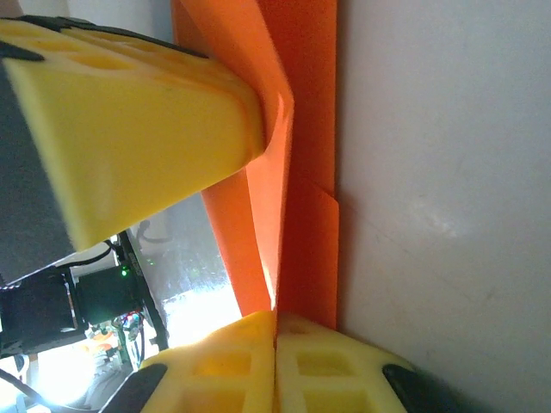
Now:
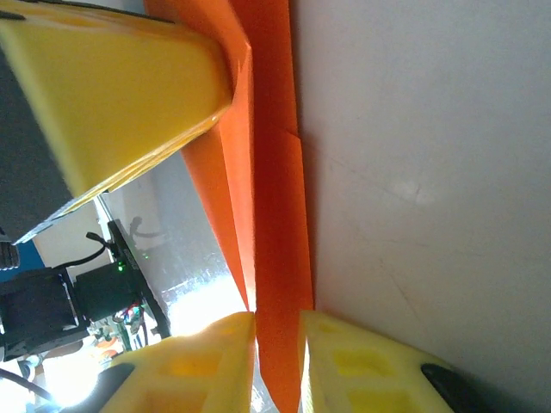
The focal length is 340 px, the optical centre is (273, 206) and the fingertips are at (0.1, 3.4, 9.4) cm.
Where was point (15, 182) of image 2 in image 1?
[15, 225]
